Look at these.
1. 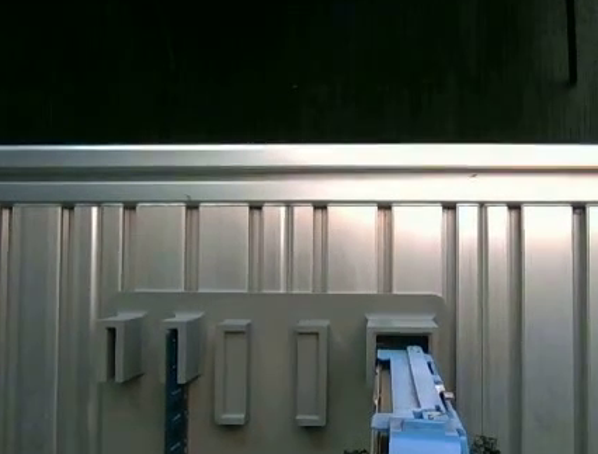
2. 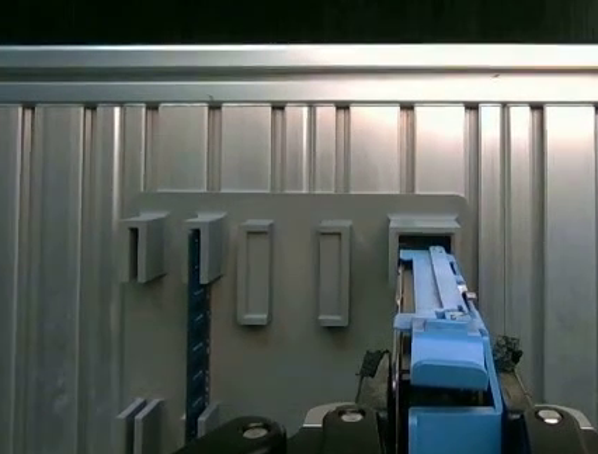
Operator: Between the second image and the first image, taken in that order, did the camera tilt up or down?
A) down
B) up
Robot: B
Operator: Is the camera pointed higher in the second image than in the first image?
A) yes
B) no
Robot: B
